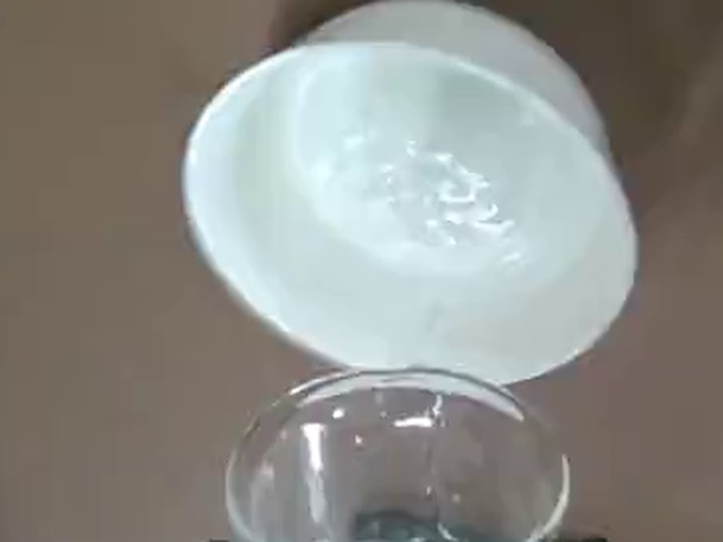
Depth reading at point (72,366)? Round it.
39 cm
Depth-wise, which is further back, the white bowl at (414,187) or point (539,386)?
Point (539,386)
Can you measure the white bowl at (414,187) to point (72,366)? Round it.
23 cm
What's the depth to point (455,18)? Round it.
18 cm
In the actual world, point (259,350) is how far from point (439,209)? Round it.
14 cm
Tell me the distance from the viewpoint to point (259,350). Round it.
34 cm
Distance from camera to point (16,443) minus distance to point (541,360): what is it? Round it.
26 cm
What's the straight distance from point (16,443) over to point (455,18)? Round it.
40 cm
